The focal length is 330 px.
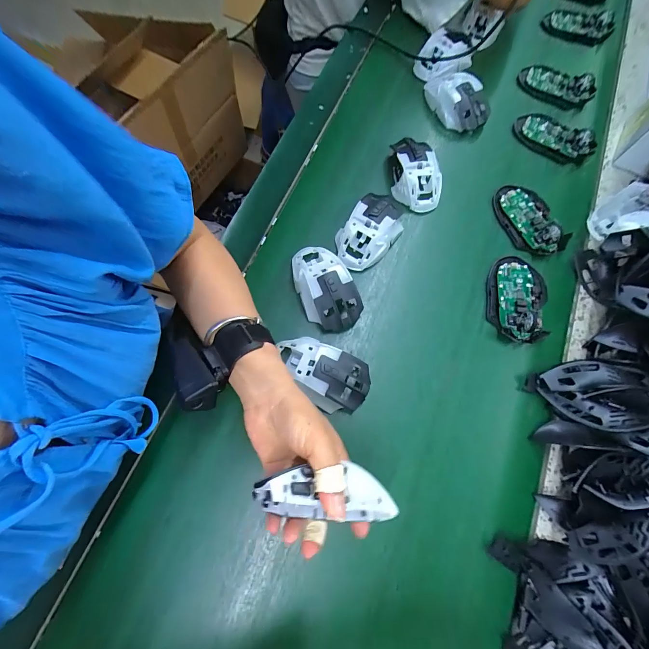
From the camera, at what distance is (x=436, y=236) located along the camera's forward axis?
445 mm

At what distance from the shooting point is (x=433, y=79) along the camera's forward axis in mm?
521

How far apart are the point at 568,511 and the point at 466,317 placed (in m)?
0.223

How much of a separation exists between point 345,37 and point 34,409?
687 millimetres

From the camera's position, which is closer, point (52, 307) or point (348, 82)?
point (52, 307)

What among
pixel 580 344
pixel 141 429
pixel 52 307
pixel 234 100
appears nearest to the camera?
pixel 52 307

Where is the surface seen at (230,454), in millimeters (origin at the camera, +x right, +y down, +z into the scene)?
(-98, 136, 345)

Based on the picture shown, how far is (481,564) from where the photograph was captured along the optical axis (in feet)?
1.073

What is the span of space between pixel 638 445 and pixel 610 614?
156mm

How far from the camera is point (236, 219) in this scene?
16.82 inches

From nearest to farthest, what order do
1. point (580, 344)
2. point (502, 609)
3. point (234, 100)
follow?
point (502, 609)
point (580, 344)
point (234, 100)

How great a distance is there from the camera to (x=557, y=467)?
35.7 cm

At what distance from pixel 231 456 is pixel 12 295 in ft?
0.791

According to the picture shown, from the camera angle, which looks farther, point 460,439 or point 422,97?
point 422,97

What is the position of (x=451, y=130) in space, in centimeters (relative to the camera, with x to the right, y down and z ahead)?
(19.5, -29.7, 50.6)

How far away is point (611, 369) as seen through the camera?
1.177 ft

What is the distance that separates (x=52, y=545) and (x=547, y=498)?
425 mm

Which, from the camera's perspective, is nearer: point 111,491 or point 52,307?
point 52,307

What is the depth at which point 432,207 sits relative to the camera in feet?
1.485

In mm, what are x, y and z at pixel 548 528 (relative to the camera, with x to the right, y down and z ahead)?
(231, 210, 340)

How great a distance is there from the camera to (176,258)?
0.325m

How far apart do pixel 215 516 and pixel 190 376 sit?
0.506 ft

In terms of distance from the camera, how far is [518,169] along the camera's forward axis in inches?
19.08
